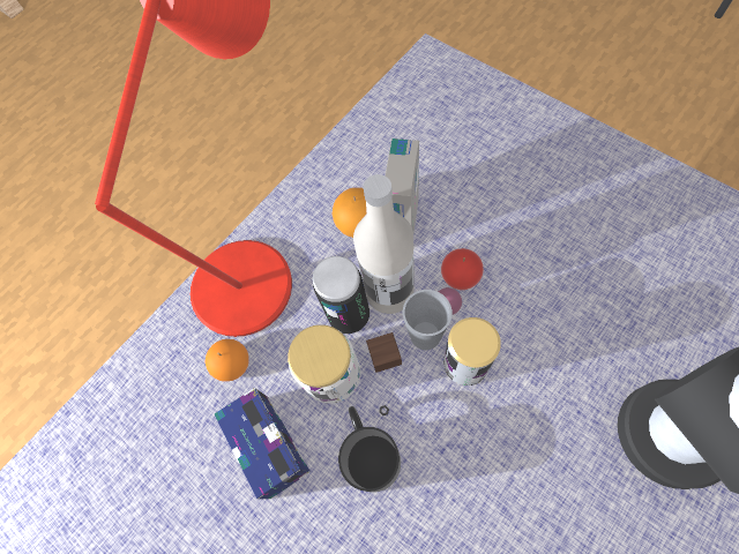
For the log: distance between the point at [567, 122] and the jar seen at [325, 364] in inches? ~24 inches
Looking at this photo, what's the depth of the cube seen at [383, 352] in inches? ~29 inches
Given 32 inches, is the can seen at [471, 351] nearer the camera than that? Answer yes or no. yes
Estimate the real-world distance between the can seen at [471, 351] and the cube seen at [383, 352]. In inches, please. ~6 inches
How far does the camera sit from the mug seen at [368, 457] in inches? ~28 inches
